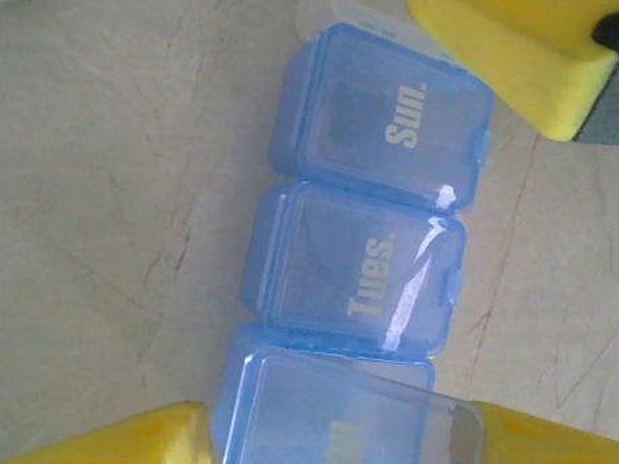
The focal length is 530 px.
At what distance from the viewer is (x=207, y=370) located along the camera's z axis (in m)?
0.110

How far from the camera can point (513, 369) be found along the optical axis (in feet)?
0.465

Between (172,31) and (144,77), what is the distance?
0.011 meters

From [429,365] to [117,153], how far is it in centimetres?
7.4

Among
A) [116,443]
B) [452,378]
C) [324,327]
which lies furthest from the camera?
[452,378]

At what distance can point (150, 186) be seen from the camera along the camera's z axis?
10.3 cm

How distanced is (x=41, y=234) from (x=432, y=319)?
75 millimetres

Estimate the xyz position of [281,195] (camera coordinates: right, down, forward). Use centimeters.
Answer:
(-0.5, -0.7, 9.6)

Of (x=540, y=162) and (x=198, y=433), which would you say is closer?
(x=198, y=433)

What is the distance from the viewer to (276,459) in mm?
85

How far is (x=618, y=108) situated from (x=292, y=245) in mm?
56

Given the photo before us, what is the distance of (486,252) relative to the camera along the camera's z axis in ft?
0.445

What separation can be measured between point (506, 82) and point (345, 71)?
28 mm

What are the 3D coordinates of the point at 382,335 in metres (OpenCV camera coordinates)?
(0.014, 0.020, 0.100)

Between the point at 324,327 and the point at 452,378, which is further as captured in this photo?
the point at 452,378

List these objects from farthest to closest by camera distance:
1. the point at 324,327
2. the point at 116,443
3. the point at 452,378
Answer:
the point at 452,378
the point at 324,327
the point at 116,443

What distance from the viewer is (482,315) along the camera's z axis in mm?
136

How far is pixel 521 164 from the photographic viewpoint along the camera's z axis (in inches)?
5.45

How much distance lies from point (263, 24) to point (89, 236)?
5.5 centimetres

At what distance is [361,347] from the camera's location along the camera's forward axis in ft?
0.326

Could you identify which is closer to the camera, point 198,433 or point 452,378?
point 198,433

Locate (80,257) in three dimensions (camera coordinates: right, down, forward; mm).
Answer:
(-43, 5, 99)

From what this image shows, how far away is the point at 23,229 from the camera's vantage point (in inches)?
3.75
